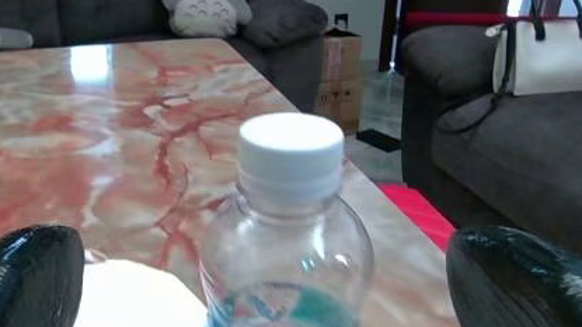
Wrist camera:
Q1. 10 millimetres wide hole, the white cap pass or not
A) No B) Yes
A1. A

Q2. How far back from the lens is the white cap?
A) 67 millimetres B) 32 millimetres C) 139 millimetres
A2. C

